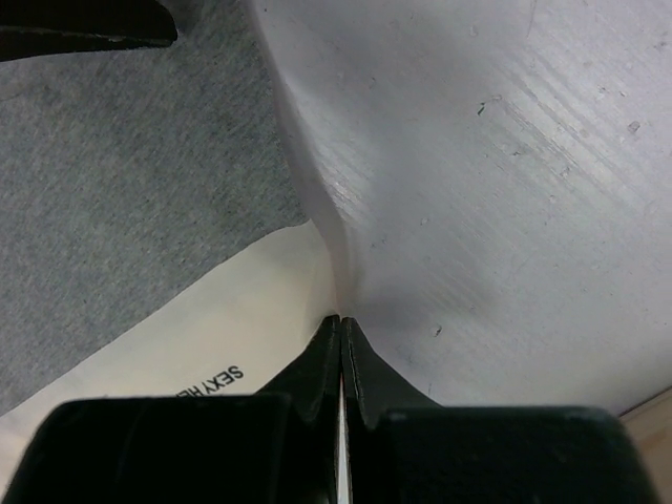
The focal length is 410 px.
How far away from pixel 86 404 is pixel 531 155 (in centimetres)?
11.7

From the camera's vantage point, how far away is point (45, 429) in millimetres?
33

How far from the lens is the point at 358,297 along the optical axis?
0.476ft

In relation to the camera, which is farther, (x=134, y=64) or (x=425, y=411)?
(x=134, y=64)

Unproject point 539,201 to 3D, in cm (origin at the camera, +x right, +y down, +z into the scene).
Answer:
(5.7, -1.7, 12.0)

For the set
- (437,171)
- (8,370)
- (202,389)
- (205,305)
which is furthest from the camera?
(8,370)

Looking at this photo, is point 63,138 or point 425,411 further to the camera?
point 63,138

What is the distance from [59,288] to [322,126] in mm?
132

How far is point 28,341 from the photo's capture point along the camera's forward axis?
0.189m

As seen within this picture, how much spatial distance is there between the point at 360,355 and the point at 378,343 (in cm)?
3.9

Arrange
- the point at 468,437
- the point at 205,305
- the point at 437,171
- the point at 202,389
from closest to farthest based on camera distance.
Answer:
the point at 468,437, the point at 437,171, the point at 205,305, the point at 202,389

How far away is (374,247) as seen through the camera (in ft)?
0.447

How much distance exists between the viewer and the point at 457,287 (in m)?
0.136

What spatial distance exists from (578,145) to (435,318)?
6.8 centimetres

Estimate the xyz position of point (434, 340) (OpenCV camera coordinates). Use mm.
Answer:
(32, 29, 145)

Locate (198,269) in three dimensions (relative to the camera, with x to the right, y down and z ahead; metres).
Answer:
(-0.054, 0.004, 0.153)

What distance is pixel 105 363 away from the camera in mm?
185

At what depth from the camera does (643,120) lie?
0.106m

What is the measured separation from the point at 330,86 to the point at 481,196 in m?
0.055

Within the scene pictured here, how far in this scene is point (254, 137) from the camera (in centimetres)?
12.9

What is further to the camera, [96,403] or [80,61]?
[80,61]

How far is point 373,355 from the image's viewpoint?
0.375 feet
